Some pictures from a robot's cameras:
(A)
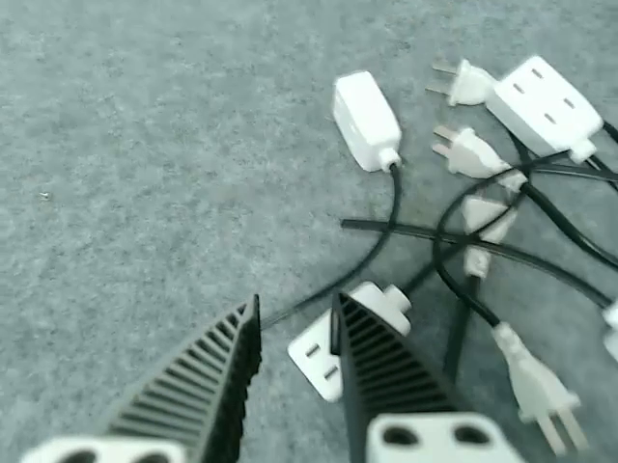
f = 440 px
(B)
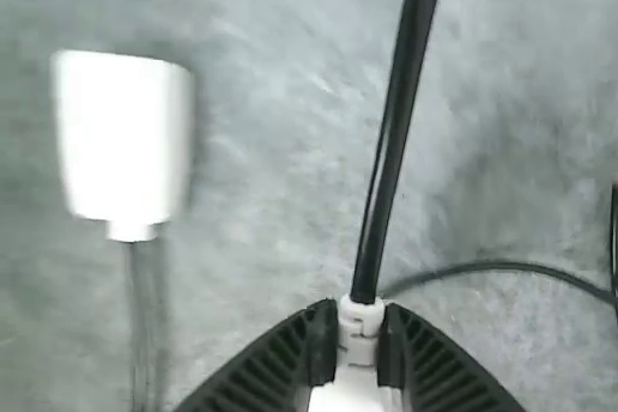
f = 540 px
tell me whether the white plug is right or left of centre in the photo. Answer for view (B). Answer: left
